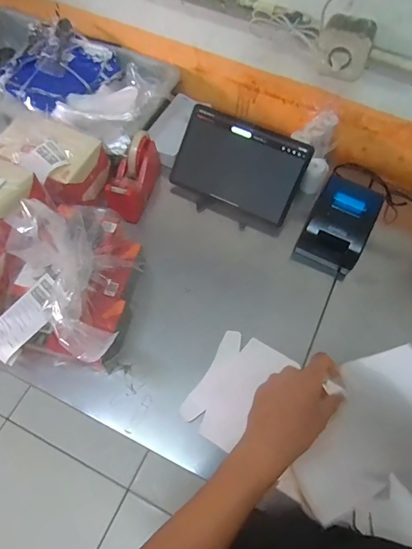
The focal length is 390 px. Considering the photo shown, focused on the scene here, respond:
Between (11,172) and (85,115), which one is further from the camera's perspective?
(85,115)

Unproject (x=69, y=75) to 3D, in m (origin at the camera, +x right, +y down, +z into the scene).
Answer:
(-0.287, -0.417, 0.820)

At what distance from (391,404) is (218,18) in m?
0.713

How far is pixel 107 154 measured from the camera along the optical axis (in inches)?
29.43

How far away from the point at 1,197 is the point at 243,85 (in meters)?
0.541

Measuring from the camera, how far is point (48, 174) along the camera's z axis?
2.185ft

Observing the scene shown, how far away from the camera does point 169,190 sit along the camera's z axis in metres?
0.837

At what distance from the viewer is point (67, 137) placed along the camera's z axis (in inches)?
27.04

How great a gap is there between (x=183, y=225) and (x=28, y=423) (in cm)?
102.4

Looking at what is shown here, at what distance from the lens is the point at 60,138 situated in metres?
0.686

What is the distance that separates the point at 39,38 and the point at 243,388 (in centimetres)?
87.2

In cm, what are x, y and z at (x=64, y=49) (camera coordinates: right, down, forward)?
(-30.3, -48.4, 83.9)

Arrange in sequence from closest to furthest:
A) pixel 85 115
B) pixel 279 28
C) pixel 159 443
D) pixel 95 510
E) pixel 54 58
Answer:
pixel 159 443, pixel 279 28, pixel 85 115, pixel 54 58, pixel 95 510

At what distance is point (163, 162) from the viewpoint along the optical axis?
0.827 metres

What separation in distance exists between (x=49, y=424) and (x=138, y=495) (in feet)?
1.299

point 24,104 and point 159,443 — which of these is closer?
point 159,443

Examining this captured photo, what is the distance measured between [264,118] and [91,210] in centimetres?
46.6

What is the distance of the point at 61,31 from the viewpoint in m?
0.856

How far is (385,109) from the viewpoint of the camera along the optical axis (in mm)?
743

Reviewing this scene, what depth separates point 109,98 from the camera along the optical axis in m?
0.772

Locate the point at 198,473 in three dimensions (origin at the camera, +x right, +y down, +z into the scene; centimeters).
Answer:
(-1.2, 29.4, 57.8)

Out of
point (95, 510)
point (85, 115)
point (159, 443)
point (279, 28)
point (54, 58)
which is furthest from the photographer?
point (95, 510)

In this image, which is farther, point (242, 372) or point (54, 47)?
point (54, 47)
